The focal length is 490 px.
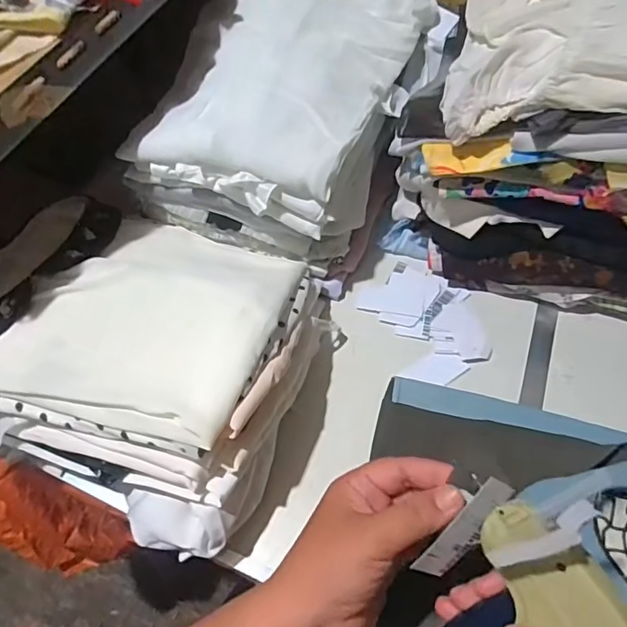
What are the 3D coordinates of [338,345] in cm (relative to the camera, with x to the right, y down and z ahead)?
(2.6, 3.3, 51.9)

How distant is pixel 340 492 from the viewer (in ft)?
1.066

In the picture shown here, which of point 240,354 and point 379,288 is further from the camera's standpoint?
point 379,288

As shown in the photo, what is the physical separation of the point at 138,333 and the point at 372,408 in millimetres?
228

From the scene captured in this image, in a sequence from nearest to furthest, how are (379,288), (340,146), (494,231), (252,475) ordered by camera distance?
(252,475) < (340,146) < (494,231) < (379,288)

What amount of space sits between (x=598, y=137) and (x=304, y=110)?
25.3 centimetres

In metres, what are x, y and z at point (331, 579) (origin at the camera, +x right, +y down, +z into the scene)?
(0.010, 0.151, 0.285)

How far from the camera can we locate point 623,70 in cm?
36.9

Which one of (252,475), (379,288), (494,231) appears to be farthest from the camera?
(379,288)

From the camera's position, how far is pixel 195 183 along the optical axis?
1.498 ft

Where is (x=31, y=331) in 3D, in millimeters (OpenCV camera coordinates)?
(-232, 15, 398)

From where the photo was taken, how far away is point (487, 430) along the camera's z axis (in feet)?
1.546

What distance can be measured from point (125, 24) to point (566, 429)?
1.760 ft

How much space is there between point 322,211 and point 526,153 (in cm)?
18.1

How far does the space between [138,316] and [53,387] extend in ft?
0.264

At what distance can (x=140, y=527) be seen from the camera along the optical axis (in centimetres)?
38.6

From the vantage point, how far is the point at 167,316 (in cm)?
39.2

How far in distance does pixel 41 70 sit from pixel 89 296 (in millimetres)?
179

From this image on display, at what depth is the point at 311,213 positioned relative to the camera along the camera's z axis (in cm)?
46.2

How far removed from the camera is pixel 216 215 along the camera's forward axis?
499 mm

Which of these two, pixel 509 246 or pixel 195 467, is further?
pixel 509 246

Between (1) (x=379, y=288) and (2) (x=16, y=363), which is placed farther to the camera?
(1) (x=379, y=288)

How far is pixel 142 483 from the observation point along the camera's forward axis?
0.376 metres
